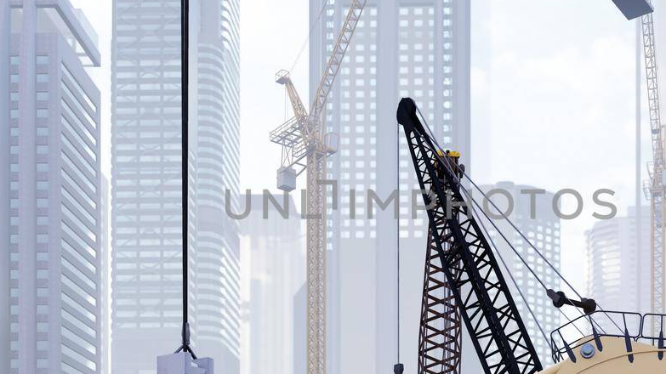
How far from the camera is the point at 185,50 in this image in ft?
46.5

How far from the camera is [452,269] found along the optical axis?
34.8 metres

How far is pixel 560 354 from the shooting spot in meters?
21.1

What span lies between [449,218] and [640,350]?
15029 mm

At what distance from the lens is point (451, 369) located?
1549 inches

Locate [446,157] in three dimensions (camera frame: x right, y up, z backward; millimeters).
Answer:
(3265, 838, -34115)

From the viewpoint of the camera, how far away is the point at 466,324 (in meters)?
33.8

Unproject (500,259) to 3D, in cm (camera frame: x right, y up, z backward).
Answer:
(496, -215, -3515)

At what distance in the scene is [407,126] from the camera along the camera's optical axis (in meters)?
33.4

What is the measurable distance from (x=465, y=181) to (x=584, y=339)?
18.4 meters

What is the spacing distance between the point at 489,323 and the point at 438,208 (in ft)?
12.0

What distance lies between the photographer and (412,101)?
32612 millimetres

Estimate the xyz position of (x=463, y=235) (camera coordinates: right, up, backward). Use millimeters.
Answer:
(3760, -1378, -34150)

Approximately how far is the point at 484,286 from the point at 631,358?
1499 cm

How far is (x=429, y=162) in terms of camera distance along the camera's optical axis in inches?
1317

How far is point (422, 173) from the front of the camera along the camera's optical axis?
3404cm
